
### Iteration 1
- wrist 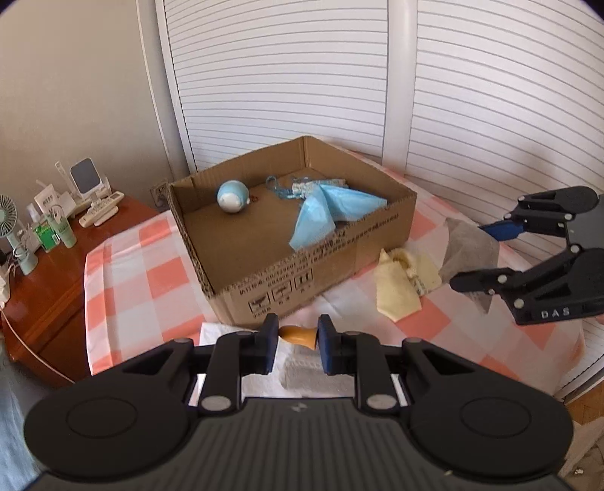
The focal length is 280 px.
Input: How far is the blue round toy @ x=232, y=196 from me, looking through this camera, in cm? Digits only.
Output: 37.8

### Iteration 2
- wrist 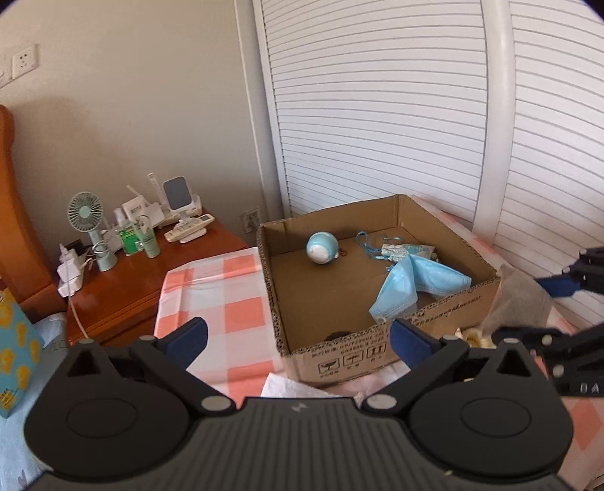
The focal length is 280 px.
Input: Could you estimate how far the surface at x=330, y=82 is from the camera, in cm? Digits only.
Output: 63.6
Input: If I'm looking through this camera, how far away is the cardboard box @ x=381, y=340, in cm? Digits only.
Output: 24.3

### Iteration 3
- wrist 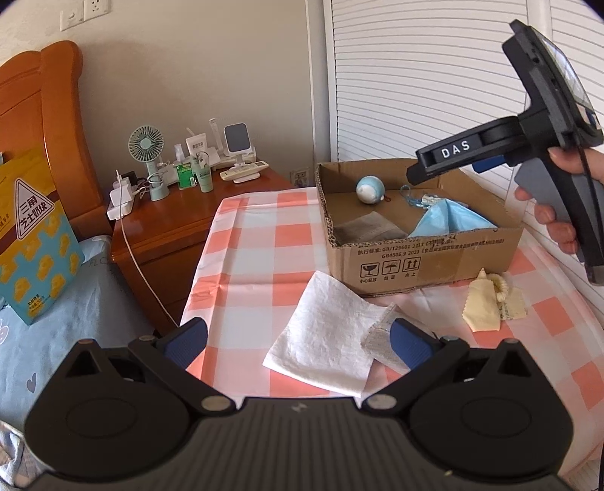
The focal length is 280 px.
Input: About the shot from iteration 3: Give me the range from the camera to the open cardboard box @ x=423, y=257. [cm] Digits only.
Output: 28.3
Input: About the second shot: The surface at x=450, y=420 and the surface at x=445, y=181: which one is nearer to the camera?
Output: surface at x=450, y=420
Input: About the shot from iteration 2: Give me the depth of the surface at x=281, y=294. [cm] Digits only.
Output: 37.7
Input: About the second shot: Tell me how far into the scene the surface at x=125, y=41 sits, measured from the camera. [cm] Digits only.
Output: 53.4
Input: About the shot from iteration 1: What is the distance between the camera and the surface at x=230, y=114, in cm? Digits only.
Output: 72.0
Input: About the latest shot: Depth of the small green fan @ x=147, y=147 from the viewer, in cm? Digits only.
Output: 63.5
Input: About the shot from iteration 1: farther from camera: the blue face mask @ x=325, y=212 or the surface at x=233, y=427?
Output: blue face mask @ x=325, y=212
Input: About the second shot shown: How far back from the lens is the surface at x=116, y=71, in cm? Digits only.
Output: 56.7
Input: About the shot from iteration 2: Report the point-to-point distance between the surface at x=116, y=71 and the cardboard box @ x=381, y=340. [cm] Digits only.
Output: 92.5
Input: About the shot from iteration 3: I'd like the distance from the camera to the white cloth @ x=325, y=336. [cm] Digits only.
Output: 26.5
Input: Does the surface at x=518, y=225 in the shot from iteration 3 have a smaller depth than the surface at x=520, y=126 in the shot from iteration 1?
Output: Yes.
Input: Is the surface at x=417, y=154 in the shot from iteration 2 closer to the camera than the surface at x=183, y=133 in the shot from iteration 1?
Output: Yes.
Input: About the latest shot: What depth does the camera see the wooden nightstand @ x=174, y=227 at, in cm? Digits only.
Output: 58.1
